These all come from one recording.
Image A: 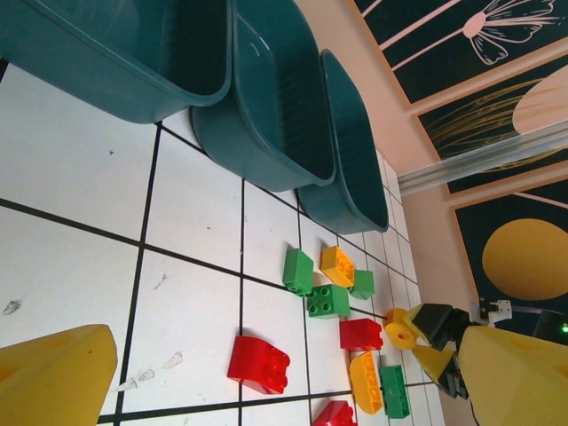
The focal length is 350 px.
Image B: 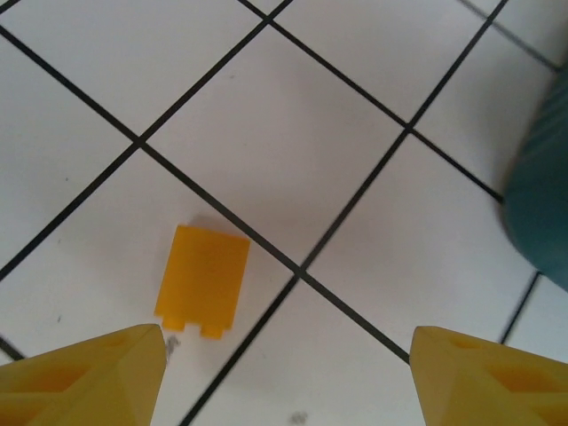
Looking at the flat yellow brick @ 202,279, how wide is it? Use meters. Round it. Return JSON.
{"estimate_m": 0.03}

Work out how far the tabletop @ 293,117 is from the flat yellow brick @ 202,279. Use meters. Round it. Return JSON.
{"estimate_m": 0.10}

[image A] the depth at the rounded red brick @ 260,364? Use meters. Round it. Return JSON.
{"estimate_m": 0.27}

